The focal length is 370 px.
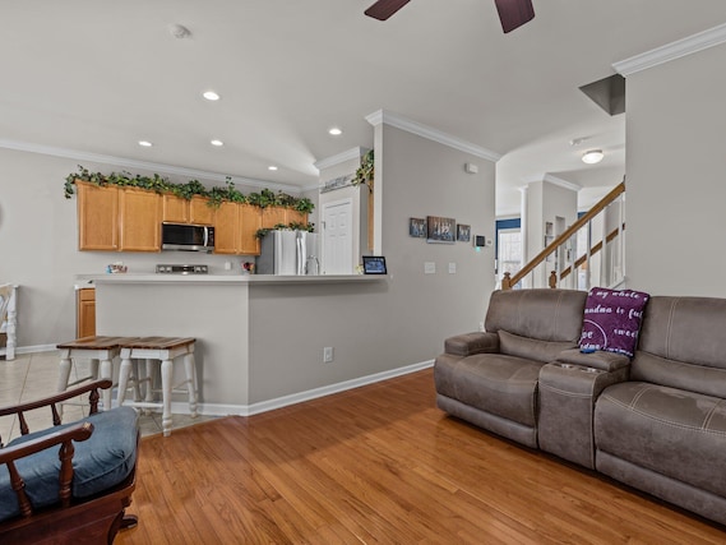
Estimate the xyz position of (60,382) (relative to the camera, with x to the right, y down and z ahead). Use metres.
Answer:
(-2.03, 0.74, 2.44)

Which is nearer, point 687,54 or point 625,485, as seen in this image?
point 625,485

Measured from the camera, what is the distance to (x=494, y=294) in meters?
3.32

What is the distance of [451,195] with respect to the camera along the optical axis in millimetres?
4542

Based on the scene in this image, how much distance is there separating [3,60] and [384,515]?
4096 mm

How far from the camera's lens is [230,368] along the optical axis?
115 inches

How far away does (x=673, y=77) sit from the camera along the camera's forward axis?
2.76m

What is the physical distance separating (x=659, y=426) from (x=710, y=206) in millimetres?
1791

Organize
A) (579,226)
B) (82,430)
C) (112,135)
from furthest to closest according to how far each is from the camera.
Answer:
(112,135), (579,226), (82,430)

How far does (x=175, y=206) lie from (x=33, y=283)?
204 centimetres

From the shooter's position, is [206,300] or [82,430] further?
[206,300]

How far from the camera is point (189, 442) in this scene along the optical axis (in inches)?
96.2

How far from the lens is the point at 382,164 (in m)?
3.79

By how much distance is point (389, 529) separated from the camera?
1.64 metres

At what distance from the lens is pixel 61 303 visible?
4.92 meters

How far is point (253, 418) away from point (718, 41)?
14.0 feet

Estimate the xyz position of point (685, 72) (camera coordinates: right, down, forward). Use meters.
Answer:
(2.34, -1.45, 2.71)

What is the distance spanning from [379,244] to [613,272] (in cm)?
238

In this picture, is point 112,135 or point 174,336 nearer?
point 174,336

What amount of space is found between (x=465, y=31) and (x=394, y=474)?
2833 millimetres

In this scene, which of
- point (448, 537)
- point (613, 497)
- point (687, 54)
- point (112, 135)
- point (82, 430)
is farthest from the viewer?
point (112, 135)

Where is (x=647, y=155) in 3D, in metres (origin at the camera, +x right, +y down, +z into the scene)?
(2.20, -0.91, 2.88)

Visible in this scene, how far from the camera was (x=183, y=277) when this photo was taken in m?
2.82
